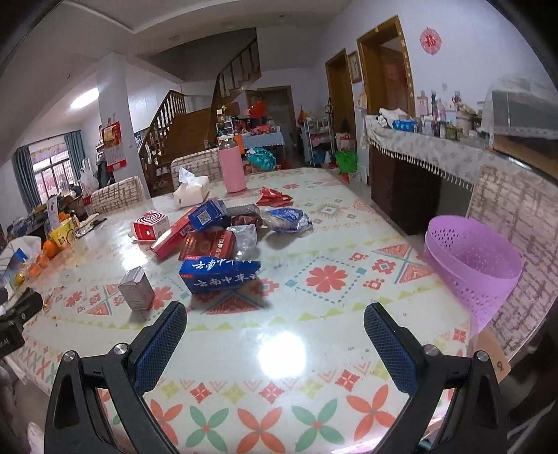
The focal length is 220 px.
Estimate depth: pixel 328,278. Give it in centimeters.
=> 27.4 cm, roughly.
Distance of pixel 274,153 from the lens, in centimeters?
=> 309.9 cm from the camera.
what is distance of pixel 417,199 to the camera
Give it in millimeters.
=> It's about 1447 mm away.
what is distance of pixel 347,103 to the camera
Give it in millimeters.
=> It's about 3091 mm away.
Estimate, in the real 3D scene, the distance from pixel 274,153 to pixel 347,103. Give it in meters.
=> Close to 1.718 m.
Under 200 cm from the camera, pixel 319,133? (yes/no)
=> No.
